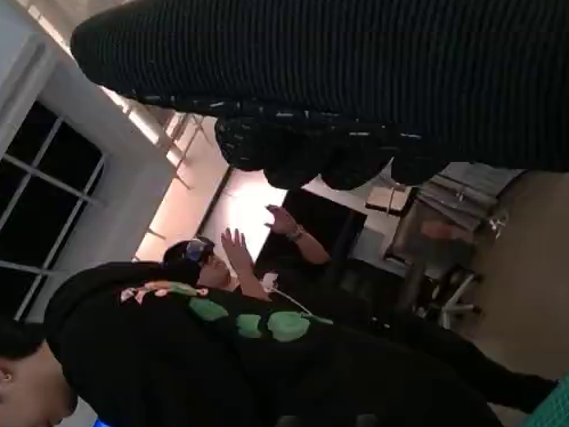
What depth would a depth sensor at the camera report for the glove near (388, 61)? about 7.3 cm
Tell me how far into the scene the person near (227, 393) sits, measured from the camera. about 44.3 cm
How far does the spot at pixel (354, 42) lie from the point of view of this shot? about 7.4 cm
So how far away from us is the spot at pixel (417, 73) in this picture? about 7.1 cm
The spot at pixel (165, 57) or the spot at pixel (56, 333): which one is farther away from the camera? the spot at pixel (56, 333)
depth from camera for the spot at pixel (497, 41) about 6.5 cm
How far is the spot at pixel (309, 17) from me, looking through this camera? about 7.6 cm
